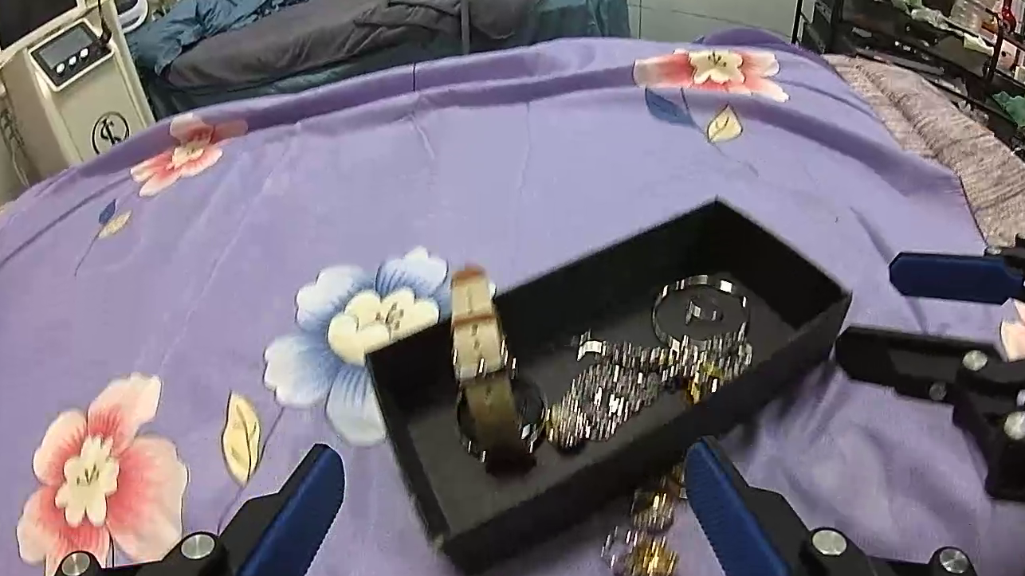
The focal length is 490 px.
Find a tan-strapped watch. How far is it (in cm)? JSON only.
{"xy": [482, 362], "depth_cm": 17.2}
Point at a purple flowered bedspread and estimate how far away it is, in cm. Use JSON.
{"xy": [186, 303], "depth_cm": 29.7}
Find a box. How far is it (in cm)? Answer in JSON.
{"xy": [508, 505], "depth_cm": 14.2}
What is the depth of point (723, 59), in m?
0.416
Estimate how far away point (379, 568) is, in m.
0.166
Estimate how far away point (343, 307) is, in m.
0.284
